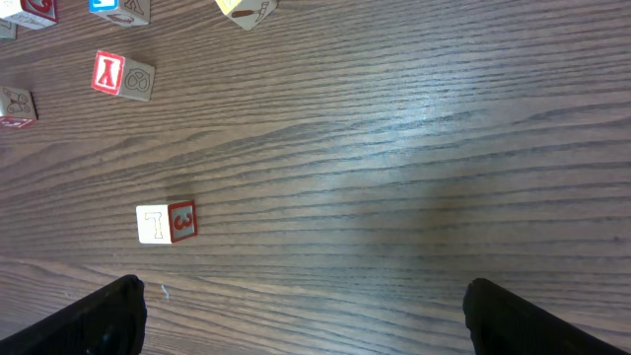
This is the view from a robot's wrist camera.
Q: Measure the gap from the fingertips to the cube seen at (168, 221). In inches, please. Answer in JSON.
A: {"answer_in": 6.9}
